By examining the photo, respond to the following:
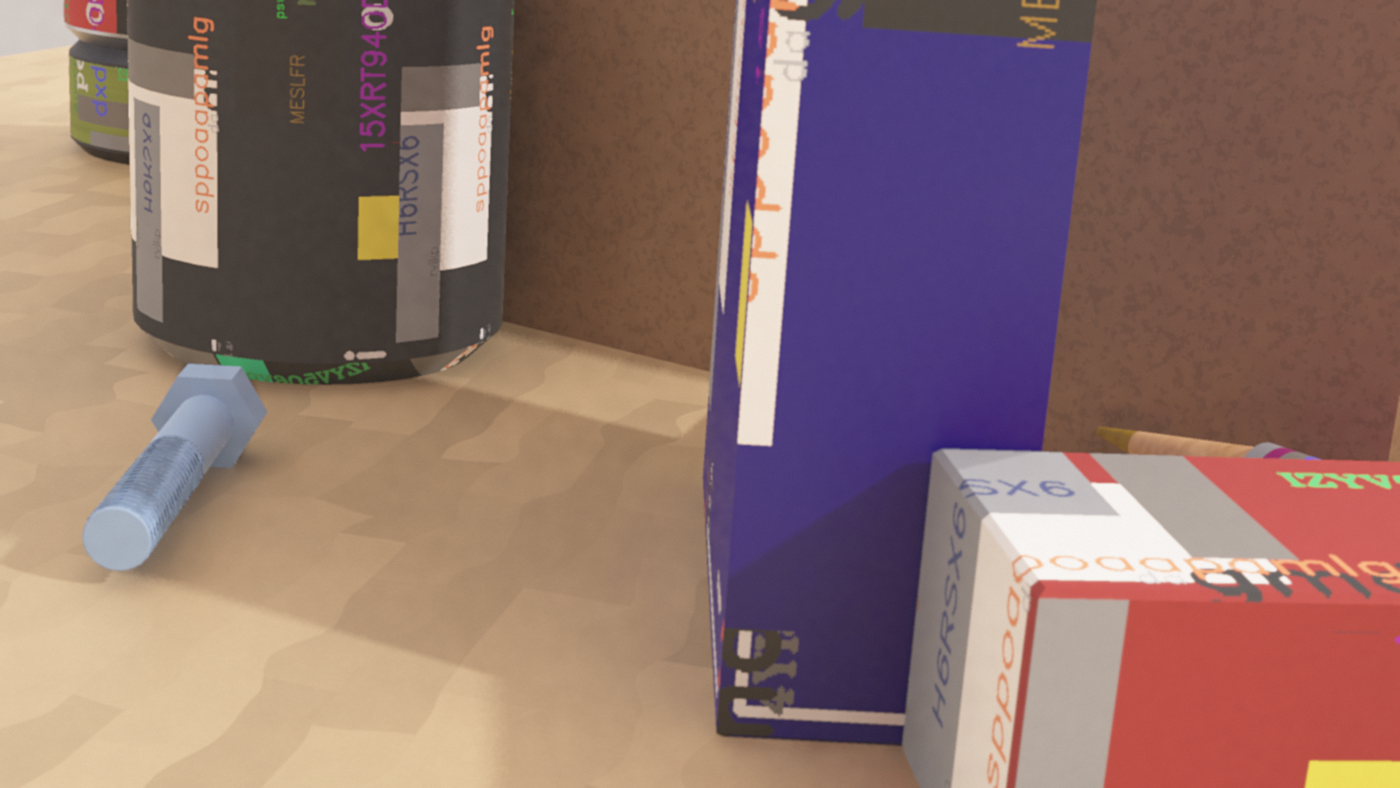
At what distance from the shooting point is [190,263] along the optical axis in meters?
0.36

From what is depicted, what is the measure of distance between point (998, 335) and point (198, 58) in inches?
7.49

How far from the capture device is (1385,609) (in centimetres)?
18.7

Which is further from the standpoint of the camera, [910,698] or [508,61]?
[508,61]

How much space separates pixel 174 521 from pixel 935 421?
132 mm

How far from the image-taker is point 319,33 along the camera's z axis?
348 millimetres

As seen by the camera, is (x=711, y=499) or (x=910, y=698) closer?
(x=910, y=698)

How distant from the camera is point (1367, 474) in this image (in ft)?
0.74

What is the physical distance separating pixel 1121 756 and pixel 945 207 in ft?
0.22

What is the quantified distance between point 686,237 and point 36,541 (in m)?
0.16

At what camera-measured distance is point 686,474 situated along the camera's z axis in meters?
0.34

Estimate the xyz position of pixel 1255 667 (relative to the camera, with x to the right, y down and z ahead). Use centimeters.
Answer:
(5.5, 2.7, 18.8)

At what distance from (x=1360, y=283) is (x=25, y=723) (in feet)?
0.73

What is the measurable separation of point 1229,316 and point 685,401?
107 mm

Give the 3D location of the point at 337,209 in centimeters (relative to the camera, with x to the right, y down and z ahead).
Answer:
(-6.8, -3.5, 35.8)

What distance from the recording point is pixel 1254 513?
20.9 cm

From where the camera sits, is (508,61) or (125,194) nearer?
(508,61)

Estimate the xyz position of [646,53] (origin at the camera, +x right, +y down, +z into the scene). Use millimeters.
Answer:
(-11, -71, 394)

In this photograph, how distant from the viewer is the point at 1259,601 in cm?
18.6

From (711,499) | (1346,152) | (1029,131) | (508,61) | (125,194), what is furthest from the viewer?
(125,194)

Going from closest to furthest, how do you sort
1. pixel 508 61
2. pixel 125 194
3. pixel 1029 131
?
pixel 1029 131
pixel 508 61
pixel 125 194

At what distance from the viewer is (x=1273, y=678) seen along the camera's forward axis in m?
0.19

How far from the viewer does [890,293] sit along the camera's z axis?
0.22 m
